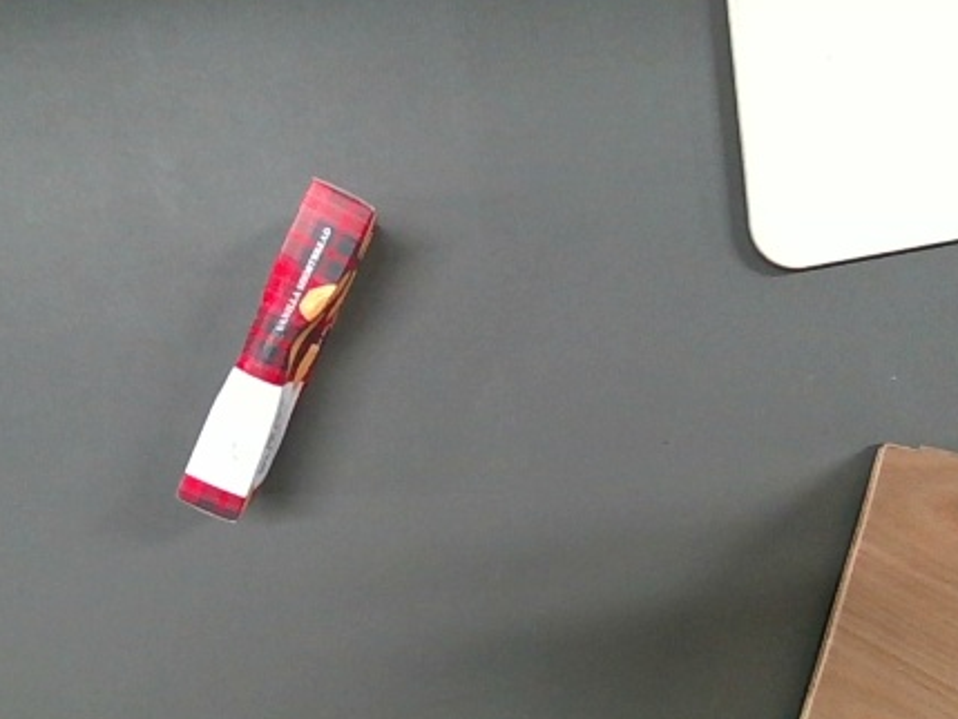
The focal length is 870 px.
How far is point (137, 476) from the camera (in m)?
0.64
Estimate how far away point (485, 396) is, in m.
0.63
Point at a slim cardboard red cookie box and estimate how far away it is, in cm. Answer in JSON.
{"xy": [280, 351], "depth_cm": 54.3}
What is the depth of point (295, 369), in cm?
56.6
